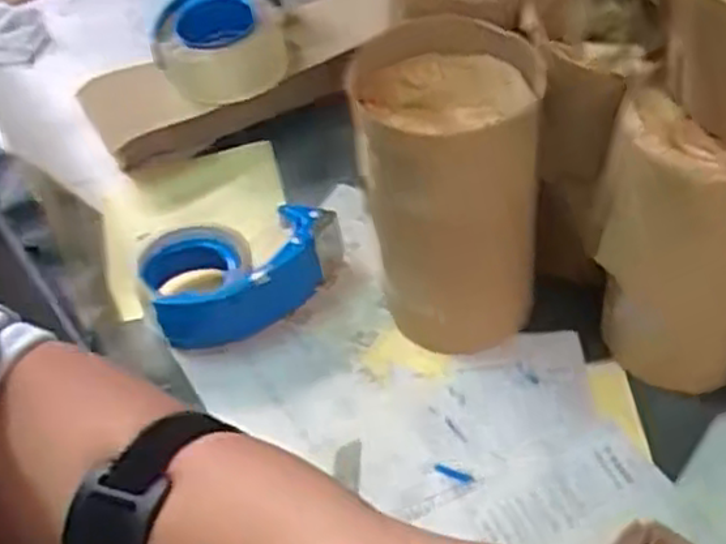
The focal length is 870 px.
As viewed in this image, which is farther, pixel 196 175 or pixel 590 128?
pixel 196 175

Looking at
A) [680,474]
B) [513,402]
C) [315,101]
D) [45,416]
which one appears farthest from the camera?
[315,101]

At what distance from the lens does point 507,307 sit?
26.45 inches

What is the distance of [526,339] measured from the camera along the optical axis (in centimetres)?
65.4

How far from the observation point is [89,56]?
1.039 metres

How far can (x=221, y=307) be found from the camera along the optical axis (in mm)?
665

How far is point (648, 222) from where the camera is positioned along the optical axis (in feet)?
1.706

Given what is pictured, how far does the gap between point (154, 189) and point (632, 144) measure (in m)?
0.484

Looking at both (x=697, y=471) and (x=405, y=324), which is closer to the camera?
(x=697, y=471)

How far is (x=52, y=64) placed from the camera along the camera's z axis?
1019 mm

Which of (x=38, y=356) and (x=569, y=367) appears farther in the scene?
(x=569, y=367)

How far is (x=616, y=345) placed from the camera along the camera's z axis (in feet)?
2.037

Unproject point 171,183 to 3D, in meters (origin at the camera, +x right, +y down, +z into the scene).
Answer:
(-0.174, -0.082, 0.836)

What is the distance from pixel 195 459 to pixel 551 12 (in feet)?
1.429

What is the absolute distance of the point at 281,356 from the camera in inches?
27.10

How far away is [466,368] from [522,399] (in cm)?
5.2

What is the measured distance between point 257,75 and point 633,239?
42.5cm

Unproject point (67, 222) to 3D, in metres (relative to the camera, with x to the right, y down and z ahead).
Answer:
(-0.249, -0.042, 0.781)

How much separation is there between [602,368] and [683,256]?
130 millimetres

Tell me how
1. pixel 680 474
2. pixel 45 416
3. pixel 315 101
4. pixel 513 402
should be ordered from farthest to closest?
pixel 315 101 → pixel 513 402 → pixel 680 474 → pixel 45 416

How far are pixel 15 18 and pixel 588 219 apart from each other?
2.597ft

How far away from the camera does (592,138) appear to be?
23.89 inches

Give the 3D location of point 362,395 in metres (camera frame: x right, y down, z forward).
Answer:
(0.001, 0.092, 0.650)
